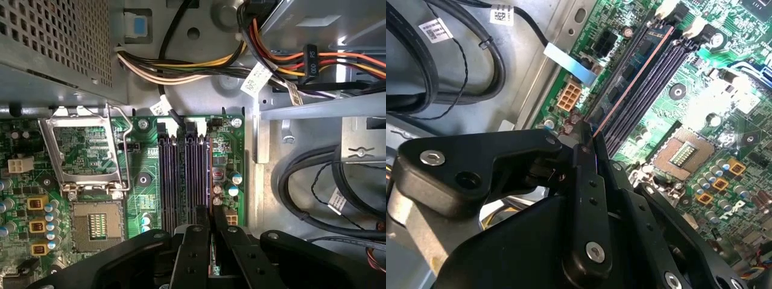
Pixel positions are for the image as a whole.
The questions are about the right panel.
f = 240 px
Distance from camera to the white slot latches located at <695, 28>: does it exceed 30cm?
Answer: no
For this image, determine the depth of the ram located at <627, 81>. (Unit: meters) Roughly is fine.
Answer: I'd estimate 0.16m.
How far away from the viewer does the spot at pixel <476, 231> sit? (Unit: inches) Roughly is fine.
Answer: 3in.
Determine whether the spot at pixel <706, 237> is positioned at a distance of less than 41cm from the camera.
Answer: yes
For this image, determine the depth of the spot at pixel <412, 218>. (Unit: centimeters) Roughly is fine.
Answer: Depth: 7cm.
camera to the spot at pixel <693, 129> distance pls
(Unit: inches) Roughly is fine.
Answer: It's about 7in away.
